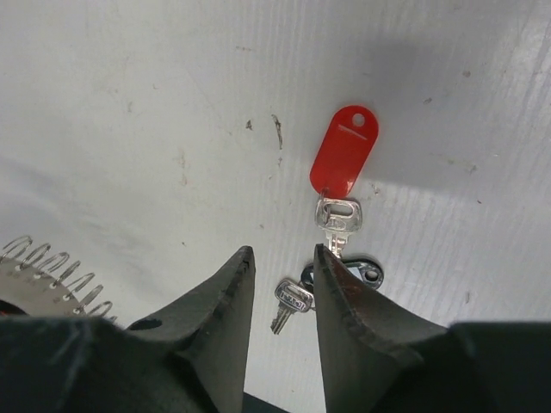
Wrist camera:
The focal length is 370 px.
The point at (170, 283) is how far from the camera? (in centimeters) 28.8 cm.
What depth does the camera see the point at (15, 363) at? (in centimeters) 3.1 cm.
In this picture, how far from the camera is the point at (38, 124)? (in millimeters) 265 mm.
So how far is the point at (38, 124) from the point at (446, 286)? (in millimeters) 285 mm.
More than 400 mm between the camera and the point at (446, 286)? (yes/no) No.
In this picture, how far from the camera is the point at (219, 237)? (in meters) 0.244 m.
